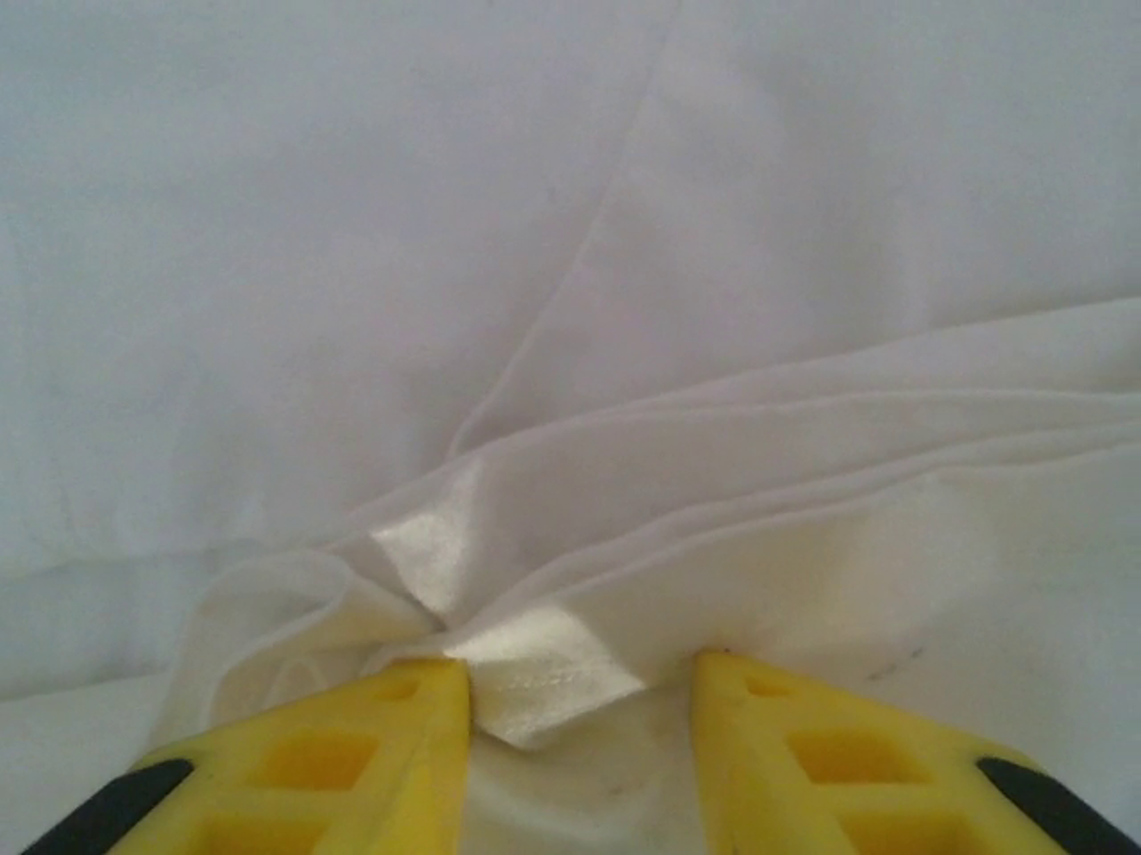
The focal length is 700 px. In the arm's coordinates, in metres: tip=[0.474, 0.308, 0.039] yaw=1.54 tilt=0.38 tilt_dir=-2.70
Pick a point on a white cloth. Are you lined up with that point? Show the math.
White cloth: pixel (810, 419)
Going straight down, the gripper lands at: (580, 683)
Error right in the image ≈ 0.030 m
Error up in the image ≈ 0.034 m
Image right, in the arm's axes = (cos(yaw), sin(yaw)) = (cos(1.54), sin(1.54)) = (0.031, 1.000)
Image up, in the arm's axes = (-sin(yaw), cos(yaw)) = (-1.000, 0.031)
Move = error right × image right + error up × image up = 0.030 × (0.031, 1.000) + 0.034 × (-1.000, 0.031) = (-0.033, 0.031) m
Goal = tip + move = (0.474, 0.308) + (-0.033, 0.031) = (0.441, 0.339) m
Length of the move = √((-0.033)² + 0.031²) = 0.045 m
Lined up (within 0.02 m)? 0.045 ≥ 0.02, so no
